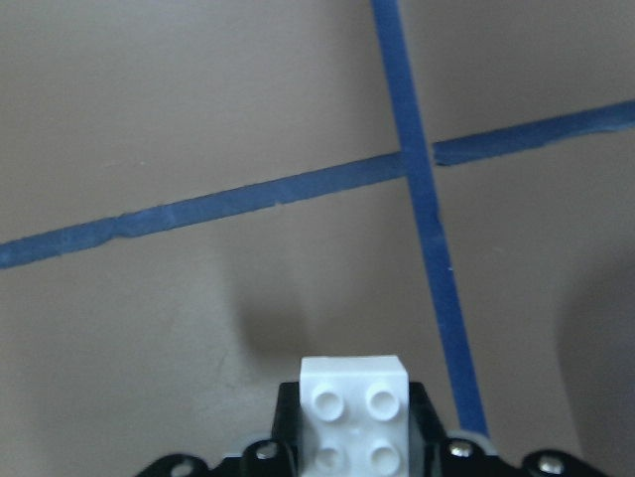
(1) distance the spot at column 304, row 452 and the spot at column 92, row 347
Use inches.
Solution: The distance is about 4 in.
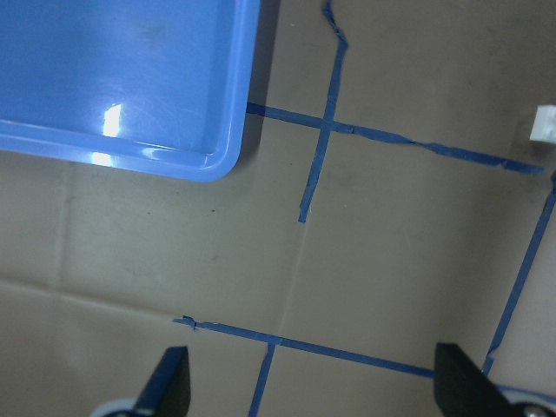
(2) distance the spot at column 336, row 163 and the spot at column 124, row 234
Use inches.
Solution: The distance is about 9 in.
